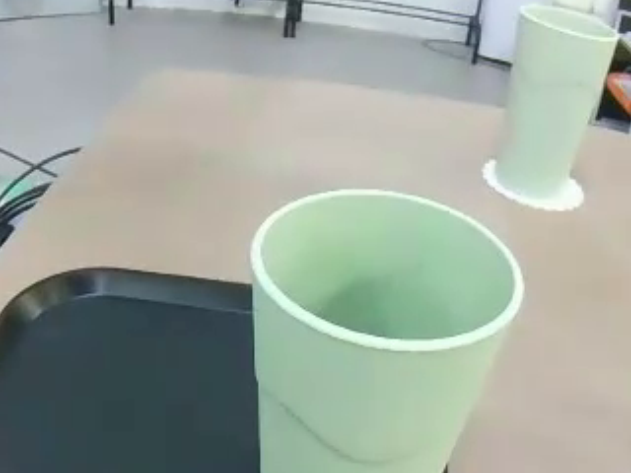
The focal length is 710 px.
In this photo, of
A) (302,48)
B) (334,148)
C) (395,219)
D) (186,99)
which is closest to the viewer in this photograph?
(395,219)

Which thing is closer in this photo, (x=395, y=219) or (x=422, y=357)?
(x=422, y=357)

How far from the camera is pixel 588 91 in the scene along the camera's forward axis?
55.7 centimetres

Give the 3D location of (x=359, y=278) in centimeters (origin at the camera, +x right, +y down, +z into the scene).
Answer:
(1.7, 1.6, 27.1)

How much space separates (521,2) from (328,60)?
1.19m

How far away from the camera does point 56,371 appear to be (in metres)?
0.38

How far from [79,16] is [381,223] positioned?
4.15 m

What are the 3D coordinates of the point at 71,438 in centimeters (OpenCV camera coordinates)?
(-12.6, 10.2, 34.5)

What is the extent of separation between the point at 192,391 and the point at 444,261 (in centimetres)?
18.7

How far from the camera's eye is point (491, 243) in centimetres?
23.9

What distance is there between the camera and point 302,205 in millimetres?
246

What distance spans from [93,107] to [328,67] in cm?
117.8

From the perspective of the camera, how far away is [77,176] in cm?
57.7

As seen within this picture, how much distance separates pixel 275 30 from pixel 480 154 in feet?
11.15

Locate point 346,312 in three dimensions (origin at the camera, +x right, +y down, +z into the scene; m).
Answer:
(0.012, 0.030, 0.279)

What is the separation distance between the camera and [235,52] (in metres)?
3.53

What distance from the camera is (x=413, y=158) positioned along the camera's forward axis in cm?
65.9

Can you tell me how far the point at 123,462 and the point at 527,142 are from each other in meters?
0.43

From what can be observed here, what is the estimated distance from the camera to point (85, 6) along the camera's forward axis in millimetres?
3932

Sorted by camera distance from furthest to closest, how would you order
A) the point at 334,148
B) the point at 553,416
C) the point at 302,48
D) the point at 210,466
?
the point at 302,48, the point at 334,148, the point at 553,416, the point at 210,466

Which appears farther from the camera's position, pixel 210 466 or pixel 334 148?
pixel 334 148

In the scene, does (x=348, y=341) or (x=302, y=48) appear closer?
(x=348, y=341)

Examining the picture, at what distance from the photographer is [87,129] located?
105.46 inches
